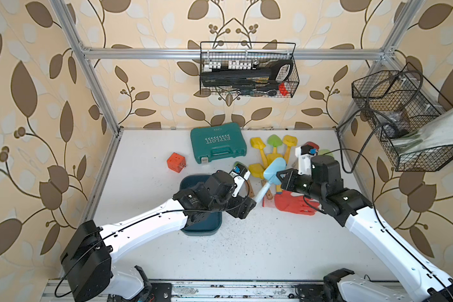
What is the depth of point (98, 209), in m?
0.953
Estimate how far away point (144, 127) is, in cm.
126.7
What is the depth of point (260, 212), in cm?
94.0
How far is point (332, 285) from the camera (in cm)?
66.1
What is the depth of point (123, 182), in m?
1.039
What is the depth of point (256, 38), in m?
0.906
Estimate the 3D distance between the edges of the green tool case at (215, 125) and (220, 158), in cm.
16.8
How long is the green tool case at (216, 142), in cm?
25.0
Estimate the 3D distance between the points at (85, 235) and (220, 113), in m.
0.886
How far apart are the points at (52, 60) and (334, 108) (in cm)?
119.7
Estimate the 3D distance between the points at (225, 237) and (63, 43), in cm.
94.3
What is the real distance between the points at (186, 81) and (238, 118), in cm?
34.1
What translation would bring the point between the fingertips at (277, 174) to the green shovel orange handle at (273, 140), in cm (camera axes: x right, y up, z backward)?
8.3, 13.4, -37.6
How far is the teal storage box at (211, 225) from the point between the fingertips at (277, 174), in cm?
29.2
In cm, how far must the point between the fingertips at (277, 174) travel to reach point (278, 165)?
3.3
